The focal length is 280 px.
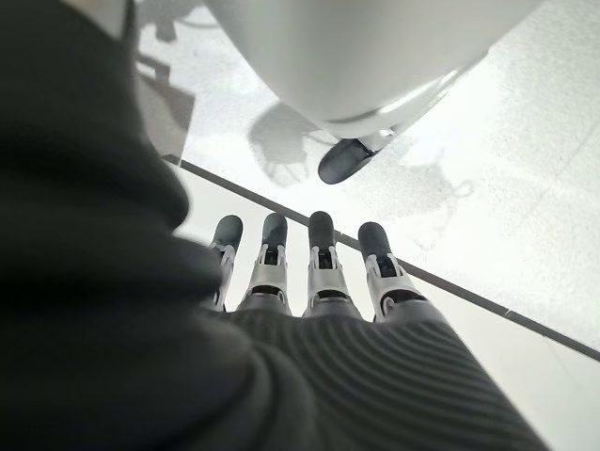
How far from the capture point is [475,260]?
1.840 feet

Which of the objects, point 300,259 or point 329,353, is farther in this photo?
point 300,259

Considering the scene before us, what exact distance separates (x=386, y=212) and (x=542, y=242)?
0.267 meters

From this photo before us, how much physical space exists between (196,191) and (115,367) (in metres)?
0.502

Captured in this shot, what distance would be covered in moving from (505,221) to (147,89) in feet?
2.453

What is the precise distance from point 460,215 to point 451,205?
0.024 m

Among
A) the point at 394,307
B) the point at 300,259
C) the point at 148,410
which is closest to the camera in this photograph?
the point at 148,410

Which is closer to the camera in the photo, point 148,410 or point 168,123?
point 148,410

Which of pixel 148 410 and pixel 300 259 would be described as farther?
pixel 300 259

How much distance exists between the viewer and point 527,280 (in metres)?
0.554

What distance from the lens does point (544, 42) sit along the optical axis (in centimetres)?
43.3

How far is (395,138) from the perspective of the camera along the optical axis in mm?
519

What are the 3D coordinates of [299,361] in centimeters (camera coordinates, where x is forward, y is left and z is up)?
(6.2, 0.0, -3.0)

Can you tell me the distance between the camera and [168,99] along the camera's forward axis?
57.2 cm

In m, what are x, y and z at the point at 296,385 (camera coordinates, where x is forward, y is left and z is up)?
(0.056, 0.001, -0.032)

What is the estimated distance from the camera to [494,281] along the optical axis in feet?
1.861

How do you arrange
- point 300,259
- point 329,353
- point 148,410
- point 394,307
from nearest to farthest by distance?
point 148,410, point 329,353, point 394,307, point 300,259

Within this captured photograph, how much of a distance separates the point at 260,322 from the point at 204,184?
0.533m

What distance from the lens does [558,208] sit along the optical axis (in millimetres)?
508

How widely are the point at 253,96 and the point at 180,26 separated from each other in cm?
19.2

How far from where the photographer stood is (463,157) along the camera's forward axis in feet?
1.683

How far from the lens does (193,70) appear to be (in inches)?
21.34

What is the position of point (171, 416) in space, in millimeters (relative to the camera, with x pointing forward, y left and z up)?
(44, 21, -32)
